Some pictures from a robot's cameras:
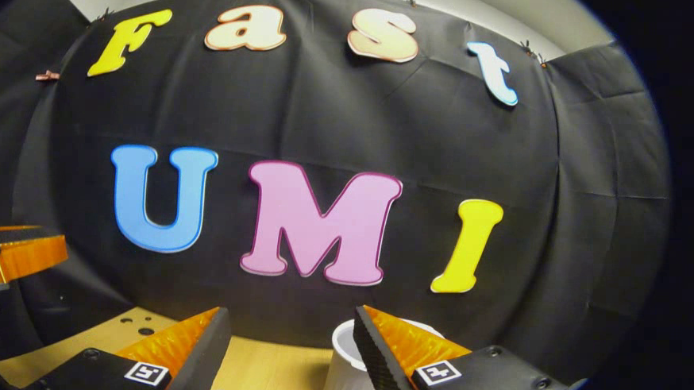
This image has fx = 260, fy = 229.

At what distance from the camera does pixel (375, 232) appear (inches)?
23.0 inches.

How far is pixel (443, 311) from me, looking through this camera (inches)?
25.4 inches.

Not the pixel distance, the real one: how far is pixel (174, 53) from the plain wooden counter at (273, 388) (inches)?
41.0 inches.

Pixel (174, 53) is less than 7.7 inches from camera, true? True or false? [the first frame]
False.

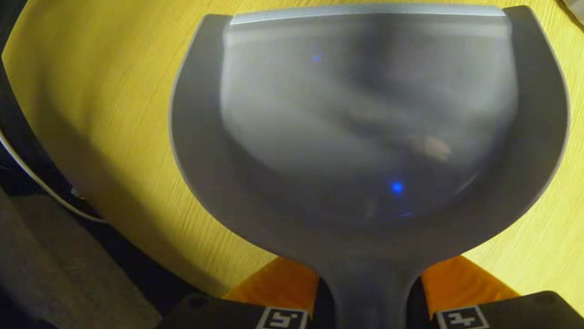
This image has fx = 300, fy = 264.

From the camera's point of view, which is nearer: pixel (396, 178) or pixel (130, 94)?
Pixel (396, 178).

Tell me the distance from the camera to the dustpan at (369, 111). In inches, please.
6.0 inches.

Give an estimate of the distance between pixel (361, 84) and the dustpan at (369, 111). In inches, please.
0.7 inches.

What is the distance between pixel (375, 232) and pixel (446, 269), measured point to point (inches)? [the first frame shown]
9.7 inches.

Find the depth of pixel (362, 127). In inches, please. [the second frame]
6.0 inches.

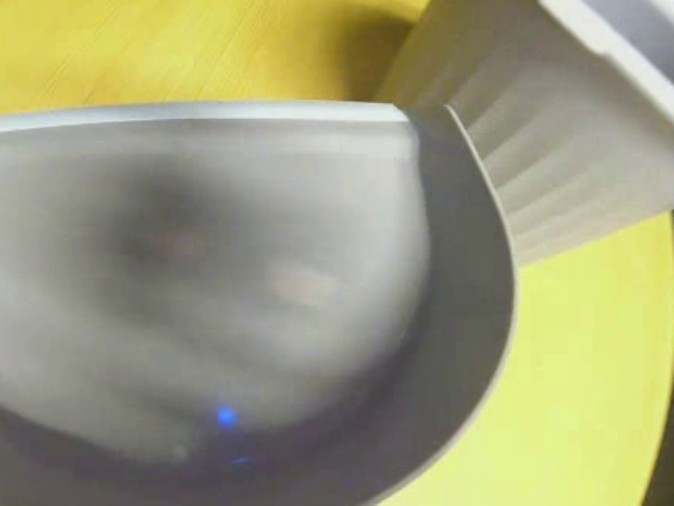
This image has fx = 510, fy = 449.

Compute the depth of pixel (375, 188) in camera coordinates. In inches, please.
7.0 inches.

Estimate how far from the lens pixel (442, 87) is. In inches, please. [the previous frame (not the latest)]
5.5 inches.

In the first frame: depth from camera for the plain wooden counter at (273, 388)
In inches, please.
16.8 inches.

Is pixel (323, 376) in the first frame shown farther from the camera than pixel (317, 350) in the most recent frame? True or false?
True.

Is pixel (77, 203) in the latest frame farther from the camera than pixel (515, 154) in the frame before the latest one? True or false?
True.

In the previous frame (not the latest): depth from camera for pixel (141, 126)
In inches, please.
8.9 inches.

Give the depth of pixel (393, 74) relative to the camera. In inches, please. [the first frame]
22.4 inches.

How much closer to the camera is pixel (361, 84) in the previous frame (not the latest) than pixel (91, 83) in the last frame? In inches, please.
6.9 inches.

